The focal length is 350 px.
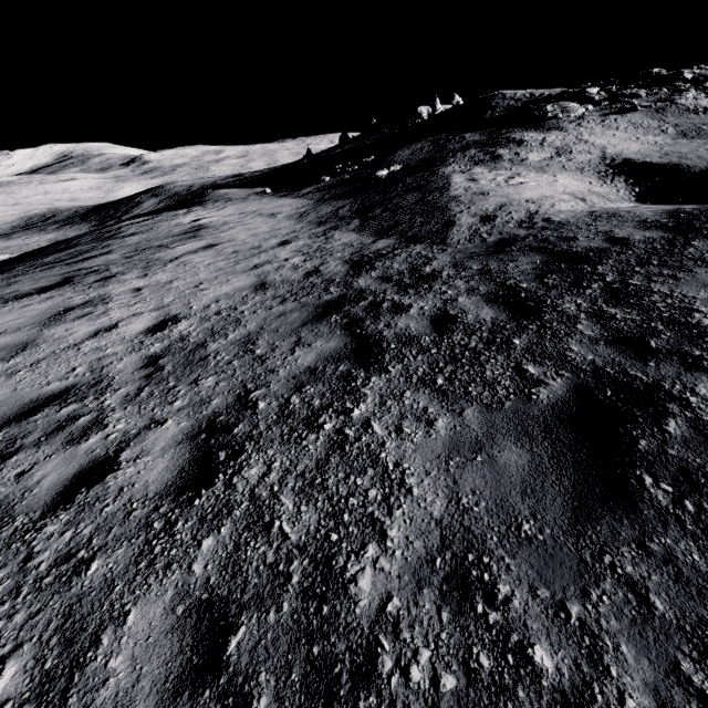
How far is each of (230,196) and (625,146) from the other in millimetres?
29130

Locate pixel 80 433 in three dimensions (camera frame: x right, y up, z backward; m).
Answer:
(-2.86, -0.83, -3.70)

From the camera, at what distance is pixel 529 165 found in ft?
54.9

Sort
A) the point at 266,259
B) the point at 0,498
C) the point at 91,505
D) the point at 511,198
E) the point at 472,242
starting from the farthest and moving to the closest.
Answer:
the point at 511,198 → the point at 266,259 → the point at 472,242 → the point at 0,498 → the point at 91,505

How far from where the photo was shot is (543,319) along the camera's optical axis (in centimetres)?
425

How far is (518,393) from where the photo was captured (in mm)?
3148

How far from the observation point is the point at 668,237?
19.5 ft

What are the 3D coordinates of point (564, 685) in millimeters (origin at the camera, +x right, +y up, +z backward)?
(877, -1378, -1473)

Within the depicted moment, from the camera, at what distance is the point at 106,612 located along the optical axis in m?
2.04

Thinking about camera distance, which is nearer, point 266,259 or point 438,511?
point 438,511

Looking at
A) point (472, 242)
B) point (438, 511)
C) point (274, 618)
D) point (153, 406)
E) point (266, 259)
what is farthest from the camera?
point (266, 259)

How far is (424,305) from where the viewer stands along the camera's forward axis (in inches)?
207

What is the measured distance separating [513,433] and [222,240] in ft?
40.9

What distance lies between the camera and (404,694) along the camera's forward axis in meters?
1.54

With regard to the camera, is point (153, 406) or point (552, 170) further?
point (552, 170)

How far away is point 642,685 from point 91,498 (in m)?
3.58

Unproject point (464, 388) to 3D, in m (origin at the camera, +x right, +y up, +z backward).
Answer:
(1.04, -0.33, -3.35)

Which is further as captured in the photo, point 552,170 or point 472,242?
point 552,170

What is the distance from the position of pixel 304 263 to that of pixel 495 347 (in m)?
6.01

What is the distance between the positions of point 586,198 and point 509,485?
12.3m

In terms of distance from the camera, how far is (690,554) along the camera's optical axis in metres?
1.80

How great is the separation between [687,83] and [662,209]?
29.7 metres

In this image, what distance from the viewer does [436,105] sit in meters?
76.2
